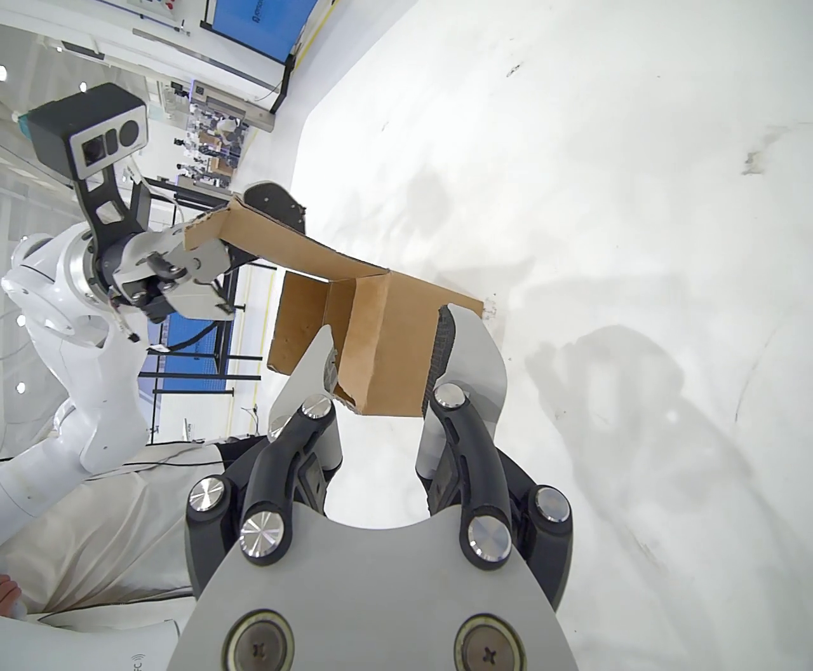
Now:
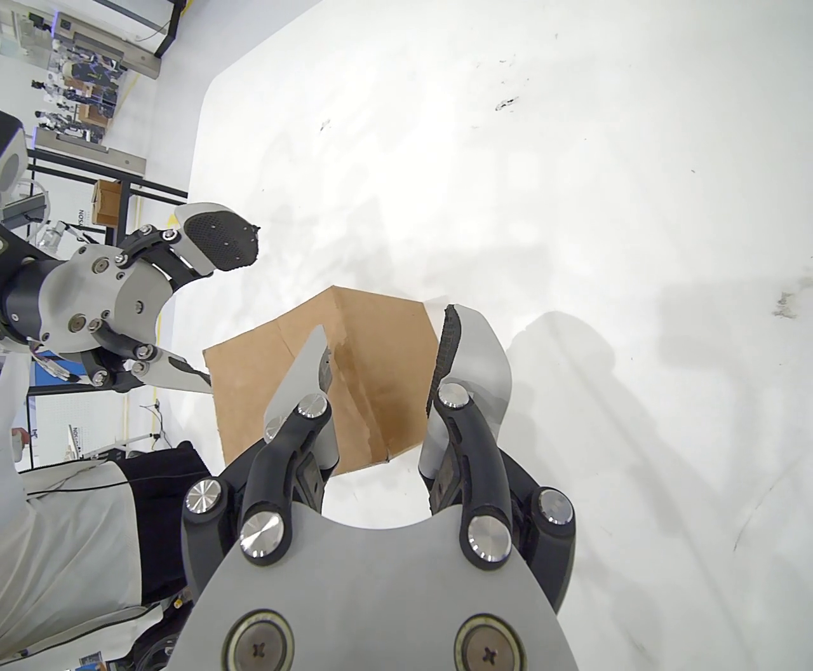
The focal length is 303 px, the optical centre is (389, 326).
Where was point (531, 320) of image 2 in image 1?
[536, 240]
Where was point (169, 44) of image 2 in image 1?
[282, 101]
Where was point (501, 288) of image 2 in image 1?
[511, 219]
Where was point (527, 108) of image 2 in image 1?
[530, 69]
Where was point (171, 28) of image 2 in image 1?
[283, 87]
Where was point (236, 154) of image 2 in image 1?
[322, 167]
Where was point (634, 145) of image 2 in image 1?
[615, 71]
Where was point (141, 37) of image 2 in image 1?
[259, 97]
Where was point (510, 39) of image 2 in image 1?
[517, 21]
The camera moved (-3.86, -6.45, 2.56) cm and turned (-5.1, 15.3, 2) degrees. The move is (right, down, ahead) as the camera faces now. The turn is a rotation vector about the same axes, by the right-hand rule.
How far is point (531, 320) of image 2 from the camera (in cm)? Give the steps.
Match in image 1: (536, 240)
Lens distortion: small
Without the rotation = (536, 240) rotated by (5.1, -15.3, -2) degrees = (445, 215)
Parallax in y = 215 - 320 = -105 px
Pixels from centre = 215 - 326 = -111 px
Depth = (focal length · move down - pixels from centre · move ahead) / parallax = (303 · (-6.45) - (-111) · 2.56) / (-105) = (-1954.35 - (-284.16)) / (-105) = -1670.19 / (-105) = 15.9 cm
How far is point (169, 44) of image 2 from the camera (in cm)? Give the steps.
Match in image 1: (282, 101)
Lens distortion: too large to triangulate
Estimated depth ≈ 274.8 cm
